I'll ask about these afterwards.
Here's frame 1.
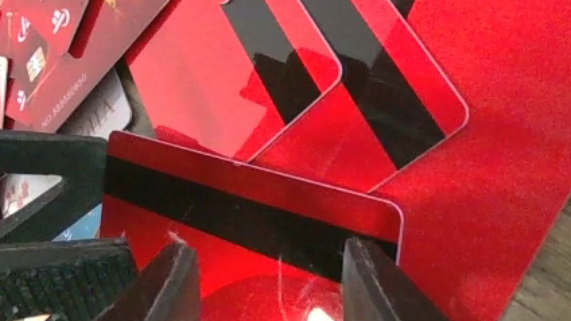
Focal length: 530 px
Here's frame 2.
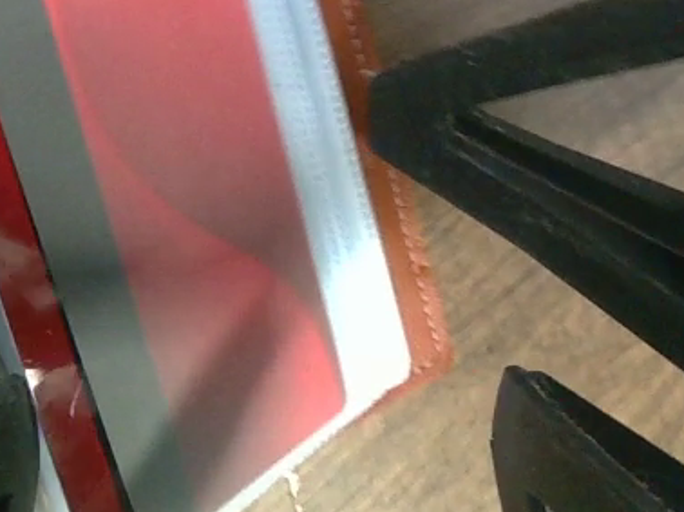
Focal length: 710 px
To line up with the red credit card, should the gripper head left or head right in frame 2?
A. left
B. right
A. left
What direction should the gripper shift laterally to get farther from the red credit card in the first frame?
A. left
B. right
A. left
